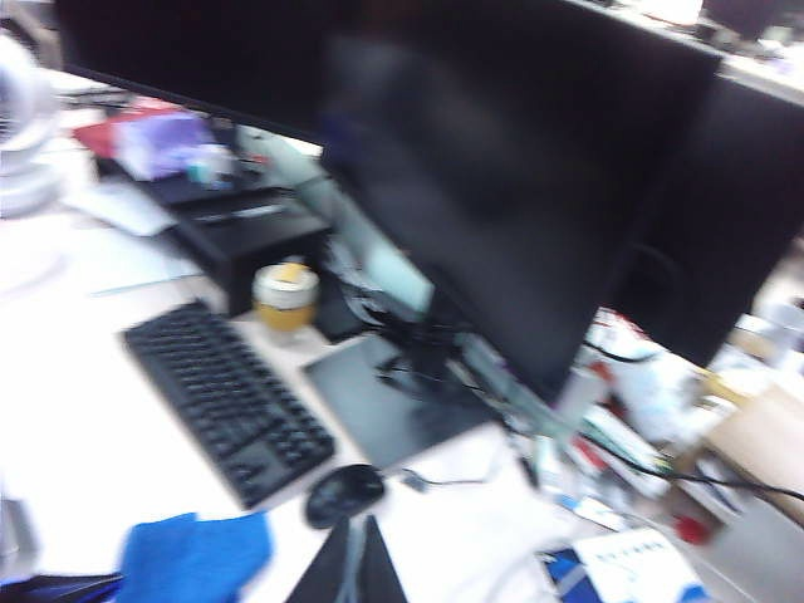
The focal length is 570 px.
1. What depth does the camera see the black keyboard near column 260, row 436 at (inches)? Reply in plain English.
The range from the camera to the black keyboard near column 260, row 436 is 29.0 inches.
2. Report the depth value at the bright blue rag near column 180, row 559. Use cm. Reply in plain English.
The depth of the bright blue rag near column 180, row 559 is 61.5 centimeters.
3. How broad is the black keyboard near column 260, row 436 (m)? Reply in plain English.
From the image, the width of the black keyboard near column 260, row 436 is estimated at 0.128 meters.
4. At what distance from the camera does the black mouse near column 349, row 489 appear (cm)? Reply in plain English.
The black mouse near column 349, row 489 has a depth from the camera of 69.3 centimeters.
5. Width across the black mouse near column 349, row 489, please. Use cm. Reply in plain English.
In reality, the black mouse near column 349, row 489 is 5.7 centimeters wide.
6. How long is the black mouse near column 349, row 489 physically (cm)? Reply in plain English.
The span of the black mouse near column 349, row 489 along its longest direction is 10.4 centimeters.
